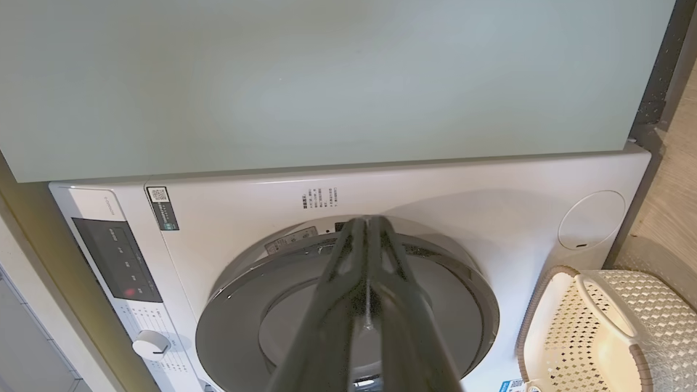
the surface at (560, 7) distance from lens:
36 cm
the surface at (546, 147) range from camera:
45 cm
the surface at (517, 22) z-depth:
37 cm
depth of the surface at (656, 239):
50 cm
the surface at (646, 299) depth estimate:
45 cm
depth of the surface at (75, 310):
52 cm
